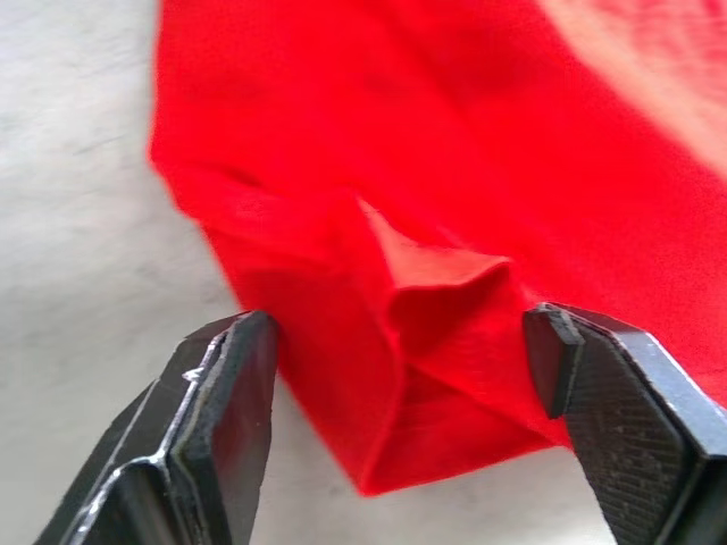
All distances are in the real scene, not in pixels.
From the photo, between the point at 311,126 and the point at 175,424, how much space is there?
80 millimetres

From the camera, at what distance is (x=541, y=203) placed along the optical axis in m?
0.121

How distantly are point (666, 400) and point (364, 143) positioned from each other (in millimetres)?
87

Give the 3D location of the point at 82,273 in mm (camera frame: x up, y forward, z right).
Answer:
(-1, 104, -66)

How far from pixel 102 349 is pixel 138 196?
0.125 feet

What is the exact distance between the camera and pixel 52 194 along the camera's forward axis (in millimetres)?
108

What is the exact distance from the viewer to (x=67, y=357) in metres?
0.098

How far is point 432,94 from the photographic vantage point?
125 millimetres

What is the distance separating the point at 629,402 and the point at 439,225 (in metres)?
0.059

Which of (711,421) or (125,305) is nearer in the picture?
(711,421)

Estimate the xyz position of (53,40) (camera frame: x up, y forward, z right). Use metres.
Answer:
(0.063, 0.119, -0.084)

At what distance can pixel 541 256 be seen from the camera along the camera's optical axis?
0.380 ft

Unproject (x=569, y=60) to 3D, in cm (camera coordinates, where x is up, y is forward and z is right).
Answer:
(6.3, 13.1, 6.2)

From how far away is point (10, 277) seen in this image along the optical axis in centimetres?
10.0

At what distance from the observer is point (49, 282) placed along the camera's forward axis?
0.334ft

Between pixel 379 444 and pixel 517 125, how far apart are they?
0.308 feet

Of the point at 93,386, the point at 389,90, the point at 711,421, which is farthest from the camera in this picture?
the point at 389,90

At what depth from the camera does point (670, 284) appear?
0.388ft

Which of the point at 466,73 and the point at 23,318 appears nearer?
the point at 23,318

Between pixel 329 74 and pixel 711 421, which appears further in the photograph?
pixel 329 74

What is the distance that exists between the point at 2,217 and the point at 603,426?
13.6 centimetres

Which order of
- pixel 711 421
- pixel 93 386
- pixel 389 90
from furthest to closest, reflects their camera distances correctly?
1. pixel 389 90
2. pixel 93 386
3. pixel 711 421

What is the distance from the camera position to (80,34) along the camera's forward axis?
0.120 m
